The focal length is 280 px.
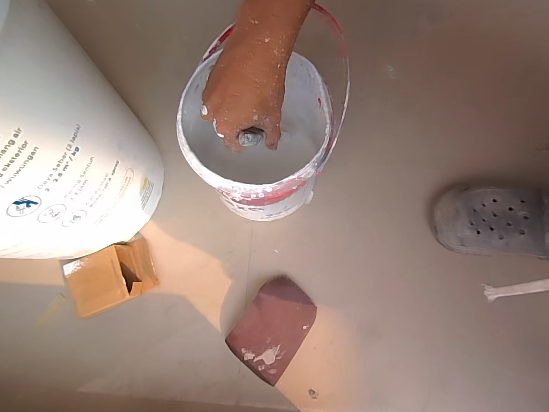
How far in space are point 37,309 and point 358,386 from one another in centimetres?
52.8

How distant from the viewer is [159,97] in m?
0.548

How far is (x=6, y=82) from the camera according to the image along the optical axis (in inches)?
7.87

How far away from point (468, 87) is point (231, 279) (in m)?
0.590

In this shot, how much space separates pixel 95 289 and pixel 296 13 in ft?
1.481

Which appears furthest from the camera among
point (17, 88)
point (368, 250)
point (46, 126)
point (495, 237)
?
point (368, 250)

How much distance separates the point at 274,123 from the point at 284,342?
0.317 metres

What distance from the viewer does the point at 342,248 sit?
0.497 m

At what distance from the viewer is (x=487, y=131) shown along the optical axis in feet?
1.720

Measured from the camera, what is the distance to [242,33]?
248 millimetres

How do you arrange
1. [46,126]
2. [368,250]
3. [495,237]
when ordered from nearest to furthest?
[46,126] < [495,237] < [368,250]

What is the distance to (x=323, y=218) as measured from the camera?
0.506 meters

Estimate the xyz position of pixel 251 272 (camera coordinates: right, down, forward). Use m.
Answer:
(-0.037, 0.108, 0.463)

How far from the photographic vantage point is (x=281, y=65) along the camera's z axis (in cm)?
25.8

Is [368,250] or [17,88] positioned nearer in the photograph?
[17,88]

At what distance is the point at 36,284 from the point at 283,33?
54.5 cm

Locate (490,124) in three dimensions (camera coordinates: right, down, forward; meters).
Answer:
(0.401, -0.151, 0.528)

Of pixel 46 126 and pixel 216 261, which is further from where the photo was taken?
pixel 216 261

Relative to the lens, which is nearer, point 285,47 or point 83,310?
point 285,47

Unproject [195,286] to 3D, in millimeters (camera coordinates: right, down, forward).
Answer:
(-129, 130, 463)

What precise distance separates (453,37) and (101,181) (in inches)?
28.15

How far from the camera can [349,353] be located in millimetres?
436

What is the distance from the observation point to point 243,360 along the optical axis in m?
0.430
